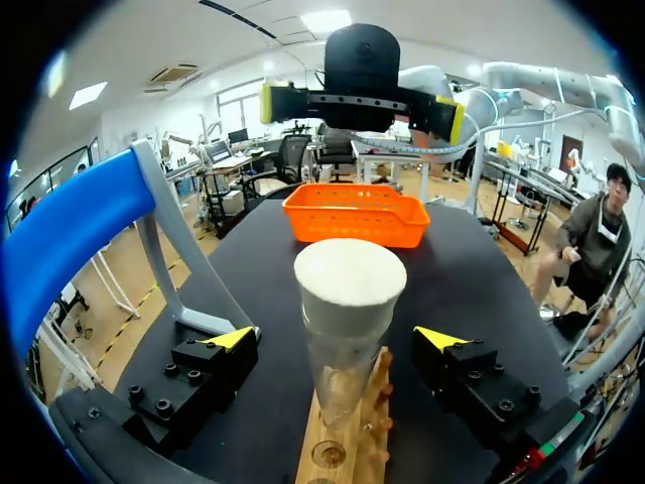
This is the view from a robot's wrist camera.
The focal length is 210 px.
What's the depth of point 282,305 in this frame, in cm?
The z-distance from the camera to point 282,305 is 31.6 centimetres.
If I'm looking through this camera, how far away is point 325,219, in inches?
From the viewpoint of this photo, point 325,219 is 16.1 inches away.
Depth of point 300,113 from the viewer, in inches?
The estimated depth of point 300,113 from the camera is 6.2 inches.
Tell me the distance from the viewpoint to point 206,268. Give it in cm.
The camera is separated from point 206,268 by 19.6 centimetres.
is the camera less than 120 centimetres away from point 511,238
No.
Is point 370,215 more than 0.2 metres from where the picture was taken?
Yes.
